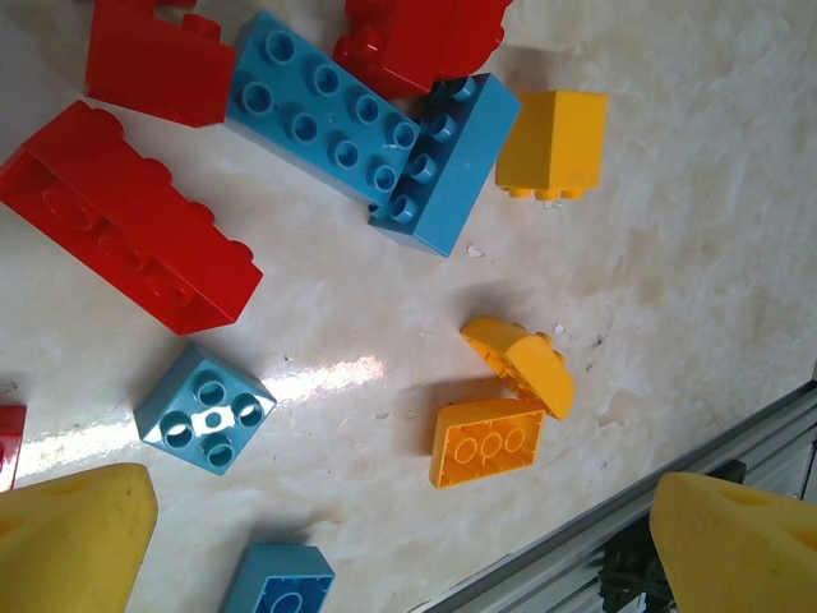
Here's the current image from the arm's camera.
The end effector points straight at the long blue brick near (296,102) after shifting 33 mm to the left and 62 mm up.
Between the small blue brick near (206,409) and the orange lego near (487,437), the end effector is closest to the small blue brick.
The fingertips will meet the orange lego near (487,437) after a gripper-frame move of 39 mm to the right, 86 mm down and 119 mm forward.
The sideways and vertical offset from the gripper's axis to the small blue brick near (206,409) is 64 mm to the left and 28 mm down.
